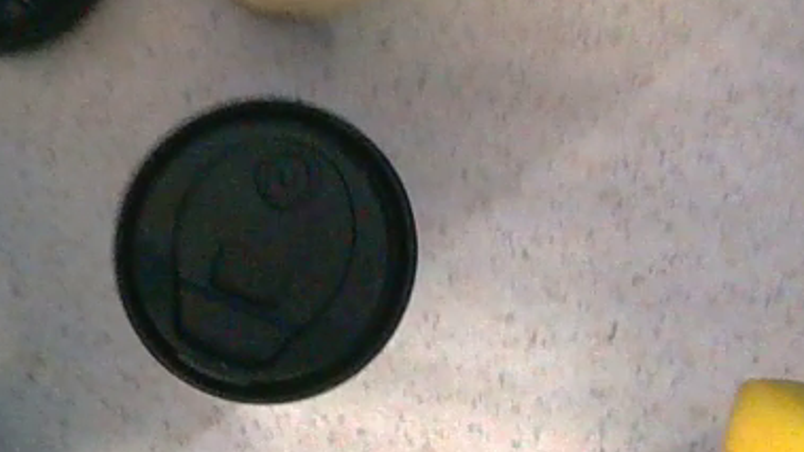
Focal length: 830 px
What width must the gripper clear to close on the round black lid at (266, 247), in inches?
3.4 in
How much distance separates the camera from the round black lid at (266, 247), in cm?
23.0 cm
